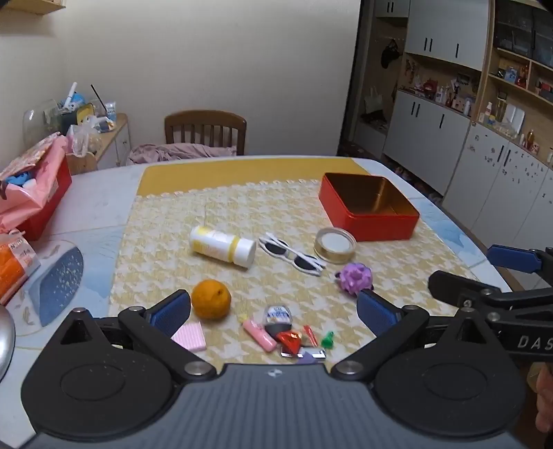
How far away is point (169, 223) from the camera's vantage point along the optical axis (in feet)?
1.622

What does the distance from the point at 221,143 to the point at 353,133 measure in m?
2.547

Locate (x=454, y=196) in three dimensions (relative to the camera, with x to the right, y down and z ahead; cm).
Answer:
(165.5, -31.6, 193.9)

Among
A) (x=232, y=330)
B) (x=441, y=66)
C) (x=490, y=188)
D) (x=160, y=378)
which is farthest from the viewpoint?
(x=441, y=66)

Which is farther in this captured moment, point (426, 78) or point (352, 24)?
point (426, 78)

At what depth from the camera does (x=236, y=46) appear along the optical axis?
1085 millimetres

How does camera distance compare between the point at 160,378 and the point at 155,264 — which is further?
the point at 155,264

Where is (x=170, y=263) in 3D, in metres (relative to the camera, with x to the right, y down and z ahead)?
(-0.177, 0.056, 0.415)

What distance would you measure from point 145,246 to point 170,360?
1.411ft

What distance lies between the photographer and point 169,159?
3.559 feet

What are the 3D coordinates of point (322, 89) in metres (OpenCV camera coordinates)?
(0.290, -0.847, 1.378)

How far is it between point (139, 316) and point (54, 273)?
459 mm

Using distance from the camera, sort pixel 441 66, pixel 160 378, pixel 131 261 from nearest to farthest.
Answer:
pixel 160 378
pixel 131 261
pixel 441 66

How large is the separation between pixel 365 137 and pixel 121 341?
346.4 centimetres

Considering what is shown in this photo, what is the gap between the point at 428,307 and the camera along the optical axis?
379mm

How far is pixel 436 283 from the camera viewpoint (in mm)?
140

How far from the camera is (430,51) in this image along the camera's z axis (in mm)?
1725

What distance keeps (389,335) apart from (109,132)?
1235mm

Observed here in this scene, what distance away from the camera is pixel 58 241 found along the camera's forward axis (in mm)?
418

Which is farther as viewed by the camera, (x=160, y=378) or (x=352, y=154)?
(x=352, y=154)

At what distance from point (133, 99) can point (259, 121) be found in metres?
0.719

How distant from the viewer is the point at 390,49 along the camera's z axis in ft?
8.084

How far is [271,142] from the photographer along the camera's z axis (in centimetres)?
149.8
